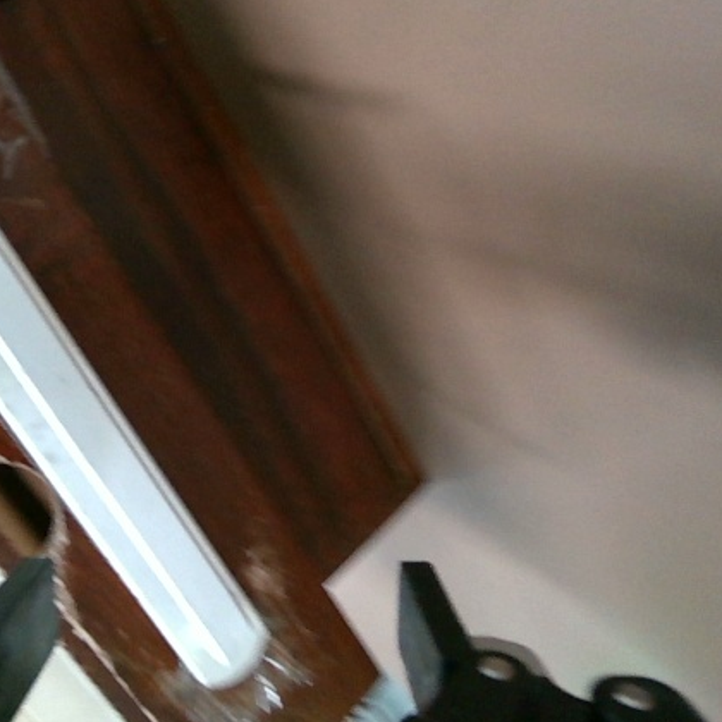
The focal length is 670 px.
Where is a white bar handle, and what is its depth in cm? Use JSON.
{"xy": [59, 413], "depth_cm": 21.0}
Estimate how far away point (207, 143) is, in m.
0.345
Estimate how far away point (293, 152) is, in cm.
32.6
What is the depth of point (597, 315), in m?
0.238
